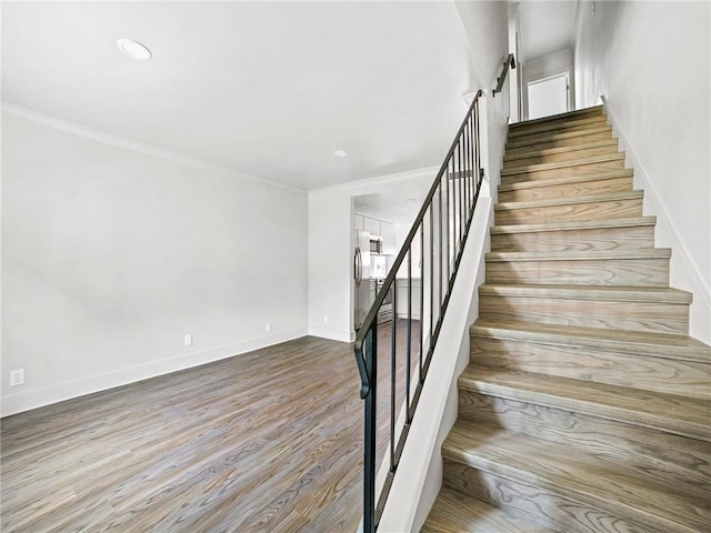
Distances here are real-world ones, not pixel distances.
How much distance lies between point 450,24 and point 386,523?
2.30m

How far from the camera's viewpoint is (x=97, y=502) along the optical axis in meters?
1.58

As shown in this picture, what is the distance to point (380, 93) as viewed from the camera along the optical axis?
236cm

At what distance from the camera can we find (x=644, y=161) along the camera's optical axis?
185 centimetres

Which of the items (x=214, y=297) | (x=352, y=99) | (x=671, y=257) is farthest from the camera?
(x=214, y=297)

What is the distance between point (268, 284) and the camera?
15.2 feet

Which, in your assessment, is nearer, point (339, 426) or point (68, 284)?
point (339, 426)

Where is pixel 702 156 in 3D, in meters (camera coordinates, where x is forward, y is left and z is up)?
(1.27, -1.41, 0.45)

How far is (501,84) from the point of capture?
2.66m

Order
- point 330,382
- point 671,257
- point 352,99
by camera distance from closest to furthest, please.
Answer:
point 671,257 < point 352,99 < point 330,382

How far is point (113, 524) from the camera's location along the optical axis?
56.6 inches

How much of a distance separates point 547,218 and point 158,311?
12.3ft

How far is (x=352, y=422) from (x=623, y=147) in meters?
2.84

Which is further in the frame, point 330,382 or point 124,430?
point 330,382

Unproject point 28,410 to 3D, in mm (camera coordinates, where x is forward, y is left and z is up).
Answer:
(2553, 2686, -1181)

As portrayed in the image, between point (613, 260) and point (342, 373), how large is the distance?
2.65 meters

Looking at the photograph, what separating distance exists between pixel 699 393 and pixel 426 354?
0.94 meters

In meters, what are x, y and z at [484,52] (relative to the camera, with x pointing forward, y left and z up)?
(2.21, -0.92, 1.52)

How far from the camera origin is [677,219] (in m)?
1.47

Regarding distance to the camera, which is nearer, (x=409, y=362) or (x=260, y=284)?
(x=409, y=362)

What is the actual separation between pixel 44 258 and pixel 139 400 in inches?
57.5

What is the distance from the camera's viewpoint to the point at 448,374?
50.6 inches

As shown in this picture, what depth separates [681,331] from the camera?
1.31 meters
